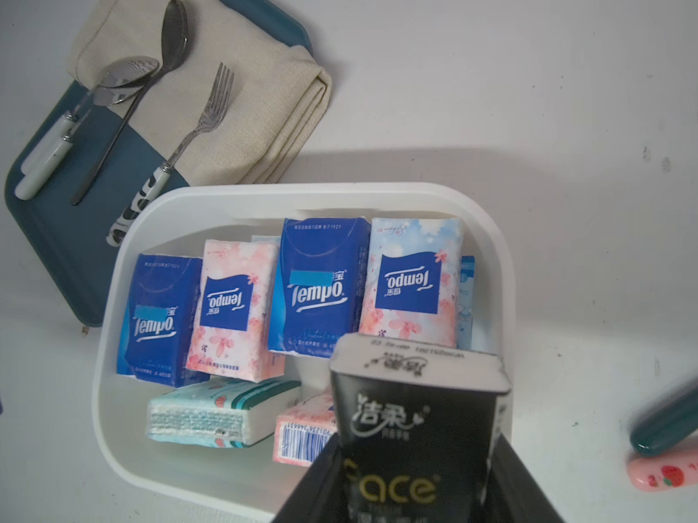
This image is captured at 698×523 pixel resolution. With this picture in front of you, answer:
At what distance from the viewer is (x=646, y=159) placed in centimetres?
17.1

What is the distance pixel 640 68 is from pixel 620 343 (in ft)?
0.58

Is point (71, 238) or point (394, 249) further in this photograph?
point (71, 238)

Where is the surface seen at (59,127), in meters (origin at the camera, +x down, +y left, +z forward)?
(-0.123, 0.282, 0.340)

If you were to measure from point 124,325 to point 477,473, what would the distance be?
0.762 ft

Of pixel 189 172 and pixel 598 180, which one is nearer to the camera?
pixel 598 180

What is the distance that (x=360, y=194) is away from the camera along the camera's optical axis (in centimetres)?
16.5

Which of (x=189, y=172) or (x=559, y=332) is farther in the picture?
(x=189, y=172)

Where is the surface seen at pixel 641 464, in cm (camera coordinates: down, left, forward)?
(10.9, -16.8, 14.2)

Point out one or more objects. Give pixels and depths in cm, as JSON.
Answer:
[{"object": "black Face packet", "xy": [413, 408], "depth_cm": 6.0}, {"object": "cloth", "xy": [247, 113], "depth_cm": 25.1}]

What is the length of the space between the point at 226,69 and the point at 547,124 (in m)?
0.26

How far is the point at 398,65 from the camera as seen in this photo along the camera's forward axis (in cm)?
24.1

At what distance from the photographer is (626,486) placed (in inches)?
5.80

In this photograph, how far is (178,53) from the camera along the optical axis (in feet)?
0.96

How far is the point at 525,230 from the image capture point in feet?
0.62

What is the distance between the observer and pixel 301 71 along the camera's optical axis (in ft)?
0.79

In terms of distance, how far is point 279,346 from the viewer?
0.18 metres

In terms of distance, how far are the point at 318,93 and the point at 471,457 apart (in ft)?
0.86
